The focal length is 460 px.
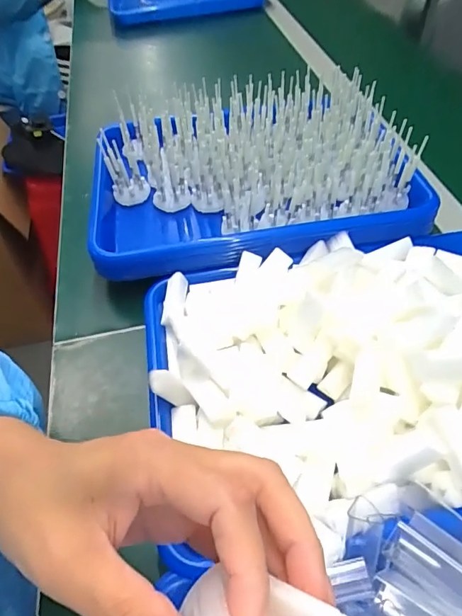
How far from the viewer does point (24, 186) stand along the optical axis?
1.067m

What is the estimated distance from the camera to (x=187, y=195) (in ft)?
1.576

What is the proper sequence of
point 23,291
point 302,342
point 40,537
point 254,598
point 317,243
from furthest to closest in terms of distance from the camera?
1. point 23,291
2. point 317,243
3. point 302,342
4. point 40,537
5. point 254,598

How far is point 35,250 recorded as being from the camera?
1.064 meters

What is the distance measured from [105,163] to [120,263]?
0.397 ft

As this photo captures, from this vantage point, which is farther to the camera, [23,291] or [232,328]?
[23,291]

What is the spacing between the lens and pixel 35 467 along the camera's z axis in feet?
0.636

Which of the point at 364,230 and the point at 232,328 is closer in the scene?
the point at 232,328

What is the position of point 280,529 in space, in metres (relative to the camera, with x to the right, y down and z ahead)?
(0.019, 0.085, 0.177)

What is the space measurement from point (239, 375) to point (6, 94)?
4.355 ft

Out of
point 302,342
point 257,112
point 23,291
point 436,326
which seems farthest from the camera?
point 23,291

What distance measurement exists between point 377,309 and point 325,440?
96mm

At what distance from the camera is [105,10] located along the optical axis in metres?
0.945

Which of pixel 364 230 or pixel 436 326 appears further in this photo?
pixel 364 230

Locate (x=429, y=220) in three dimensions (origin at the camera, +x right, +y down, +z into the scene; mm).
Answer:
(186, -82, 432)

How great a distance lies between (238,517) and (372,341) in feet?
0.622

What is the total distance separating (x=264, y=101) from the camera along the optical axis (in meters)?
0.519

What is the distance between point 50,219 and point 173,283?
81.3 centimetres

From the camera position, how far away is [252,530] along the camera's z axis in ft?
0.517

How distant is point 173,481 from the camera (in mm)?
168

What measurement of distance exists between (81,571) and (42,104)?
1.395 metres

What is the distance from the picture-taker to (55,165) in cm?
103.9

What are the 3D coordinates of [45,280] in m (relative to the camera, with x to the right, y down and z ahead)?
(-0.443, -0.067, 1.101)
